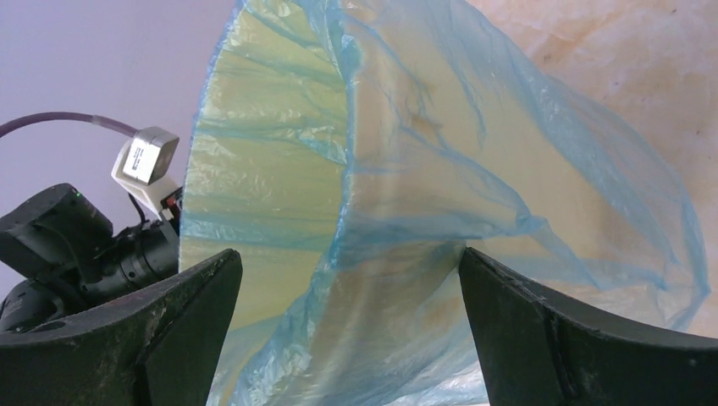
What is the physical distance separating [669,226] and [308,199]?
26.1cm

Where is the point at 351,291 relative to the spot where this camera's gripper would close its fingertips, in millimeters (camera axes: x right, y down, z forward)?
(2, 6, -38)

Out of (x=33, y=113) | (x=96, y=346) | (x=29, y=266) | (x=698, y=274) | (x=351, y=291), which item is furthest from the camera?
(x=33, y=113)

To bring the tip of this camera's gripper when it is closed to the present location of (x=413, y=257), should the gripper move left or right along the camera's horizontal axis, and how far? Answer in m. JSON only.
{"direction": "right", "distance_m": 0.022}

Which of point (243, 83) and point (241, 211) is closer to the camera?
point (243, 83)

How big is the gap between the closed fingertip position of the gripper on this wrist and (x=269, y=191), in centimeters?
17.1

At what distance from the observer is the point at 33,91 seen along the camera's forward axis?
22.44 inches

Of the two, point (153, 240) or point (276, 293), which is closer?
point (276, 293)

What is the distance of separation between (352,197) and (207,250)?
21.8 centimetres

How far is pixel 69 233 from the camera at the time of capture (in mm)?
297

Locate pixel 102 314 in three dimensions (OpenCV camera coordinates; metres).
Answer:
(-0.058, 0.025, 0.082)

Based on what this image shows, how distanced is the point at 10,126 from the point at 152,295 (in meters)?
0.693

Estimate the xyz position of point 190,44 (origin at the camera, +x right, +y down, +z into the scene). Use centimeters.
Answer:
(-32.1, -30.6, 68.8)

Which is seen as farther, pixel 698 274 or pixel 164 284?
pixel 698 274

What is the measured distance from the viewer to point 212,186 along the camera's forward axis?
0.290 meters

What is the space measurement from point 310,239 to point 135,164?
15.4cm

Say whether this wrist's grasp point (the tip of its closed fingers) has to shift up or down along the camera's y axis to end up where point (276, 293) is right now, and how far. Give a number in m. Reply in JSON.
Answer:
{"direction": "down", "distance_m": 0.049}

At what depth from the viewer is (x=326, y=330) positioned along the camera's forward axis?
11.2 cm

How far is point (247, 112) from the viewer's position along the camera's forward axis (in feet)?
0.935

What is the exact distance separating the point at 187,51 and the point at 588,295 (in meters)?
0.744

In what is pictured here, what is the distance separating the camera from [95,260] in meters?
0.314

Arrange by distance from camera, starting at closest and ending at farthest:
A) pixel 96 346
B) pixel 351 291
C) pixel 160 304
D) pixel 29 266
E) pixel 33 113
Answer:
pixel 96 346 < pixel 160 304 < pixel 351 291 < pixel 29 266 < pixel 33 113

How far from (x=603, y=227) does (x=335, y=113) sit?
21.4 centimetres

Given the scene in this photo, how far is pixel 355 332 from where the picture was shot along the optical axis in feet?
0.383

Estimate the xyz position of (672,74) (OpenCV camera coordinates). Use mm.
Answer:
(220, -92, 253)

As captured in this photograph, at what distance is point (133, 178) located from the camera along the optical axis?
29.7 centimetres

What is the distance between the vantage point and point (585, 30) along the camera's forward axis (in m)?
0.302
